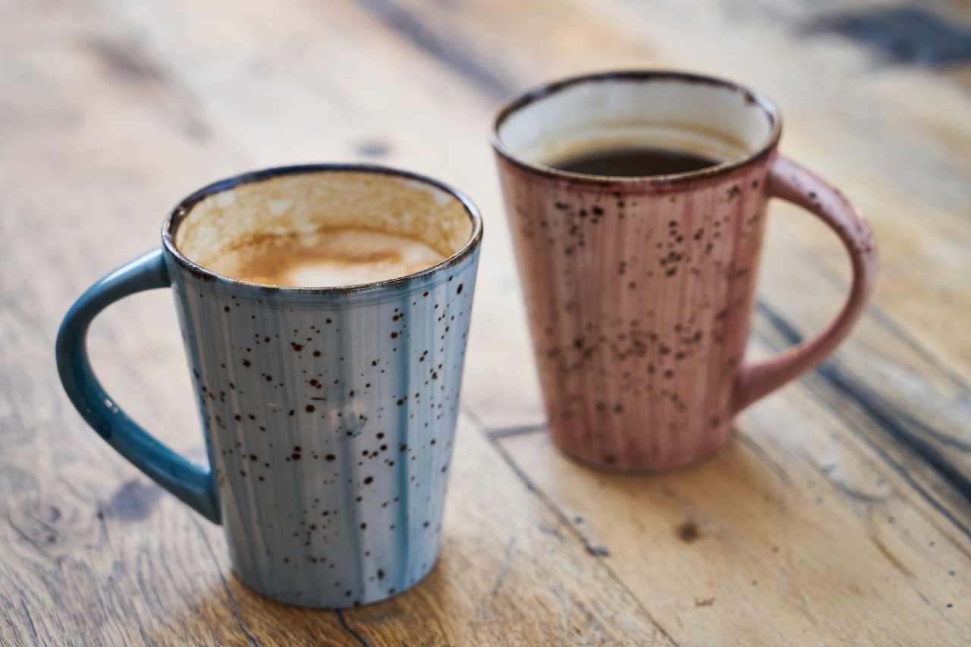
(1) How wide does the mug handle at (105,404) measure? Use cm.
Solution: 4.4
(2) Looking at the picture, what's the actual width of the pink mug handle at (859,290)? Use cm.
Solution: 4.3
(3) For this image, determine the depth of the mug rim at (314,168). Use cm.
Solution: 46.8
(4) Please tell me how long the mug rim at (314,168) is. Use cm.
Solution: 8.7
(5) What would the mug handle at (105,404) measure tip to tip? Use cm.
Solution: 7.5
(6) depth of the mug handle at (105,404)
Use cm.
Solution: 45.7
